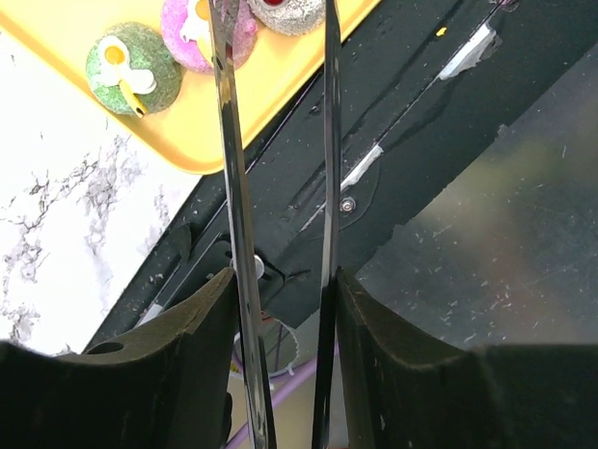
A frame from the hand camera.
I'd like the distance from the camera to the spot at (201,386).
(A) 8.0 cm
(B) 14.3 cm
=> (A)
In this picture, how far from the camera is the spot at (11,314)?
(A) 74.1 cm
(B) 38.2 cm
=> (B)
depth of the spot at (460,141)
(A) 26.5 cm
(B) 12.3 cm
=> (A)
